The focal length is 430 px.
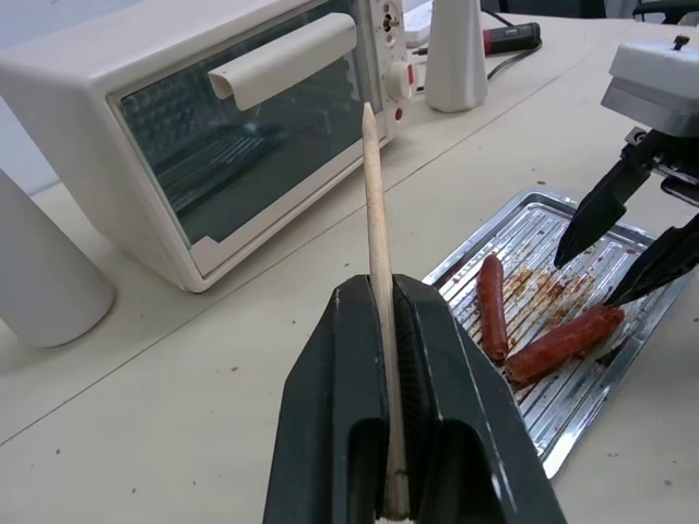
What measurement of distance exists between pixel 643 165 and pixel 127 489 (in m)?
0.370

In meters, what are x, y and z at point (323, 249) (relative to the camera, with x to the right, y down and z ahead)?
(-0.021, -0.013, 0.408)

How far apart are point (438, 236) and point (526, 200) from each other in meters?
0.090

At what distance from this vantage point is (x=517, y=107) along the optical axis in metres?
0.558

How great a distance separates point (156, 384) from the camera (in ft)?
1.093

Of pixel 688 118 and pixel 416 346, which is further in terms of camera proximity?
pixel 688 118

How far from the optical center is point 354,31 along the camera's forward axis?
1.171 ft

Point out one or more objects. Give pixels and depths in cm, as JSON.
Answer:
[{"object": "wooden skewer", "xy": [377, 241], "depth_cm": 10.5}]

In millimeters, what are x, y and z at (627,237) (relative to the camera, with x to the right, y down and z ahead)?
(227, -21, 342)

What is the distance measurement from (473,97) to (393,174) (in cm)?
17.4

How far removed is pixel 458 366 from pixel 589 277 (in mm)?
306

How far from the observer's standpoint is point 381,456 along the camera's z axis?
6.2 centimetres

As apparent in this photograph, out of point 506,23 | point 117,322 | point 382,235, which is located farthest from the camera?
point 506,23

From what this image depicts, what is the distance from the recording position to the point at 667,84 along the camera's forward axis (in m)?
0.186

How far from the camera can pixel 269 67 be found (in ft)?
0.998

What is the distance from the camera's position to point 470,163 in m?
0.480

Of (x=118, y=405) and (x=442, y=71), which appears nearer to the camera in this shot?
(x=118, y=405)

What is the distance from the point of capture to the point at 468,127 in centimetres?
53.9
